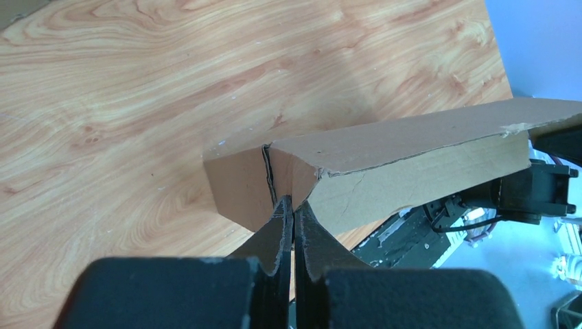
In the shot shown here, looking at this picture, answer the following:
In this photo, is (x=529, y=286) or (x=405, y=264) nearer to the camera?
(x=405, y=264)

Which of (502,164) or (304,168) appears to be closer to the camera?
(304,168)

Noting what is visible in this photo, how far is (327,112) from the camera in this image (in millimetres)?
396

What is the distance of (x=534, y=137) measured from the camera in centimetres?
27.2

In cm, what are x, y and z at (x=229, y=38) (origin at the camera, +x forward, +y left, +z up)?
(33.7, 7.6, 14.8)

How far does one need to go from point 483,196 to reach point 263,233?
47.3 centimetres

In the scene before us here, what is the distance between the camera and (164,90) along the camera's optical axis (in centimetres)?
30.5

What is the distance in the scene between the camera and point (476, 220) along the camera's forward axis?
531mm

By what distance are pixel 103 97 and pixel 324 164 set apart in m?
0.255

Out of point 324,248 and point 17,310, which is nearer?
point 324,248

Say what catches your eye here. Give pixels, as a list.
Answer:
- brown cardboard box (412, 154)

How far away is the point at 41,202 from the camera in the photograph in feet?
0.847

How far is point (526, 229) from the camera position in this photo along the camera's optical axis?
62.0 cm

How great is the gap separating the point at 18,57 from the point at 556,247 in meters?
0.984

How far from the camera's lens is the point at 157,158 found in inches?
11.86

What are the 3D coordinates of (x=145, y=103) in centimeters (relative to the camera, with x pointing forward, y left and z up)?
(29.6, 15.2, 6.4)

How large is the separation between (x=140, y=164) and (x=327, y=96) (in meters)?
0.239

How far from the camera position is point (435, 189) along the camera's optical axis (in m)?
0.222
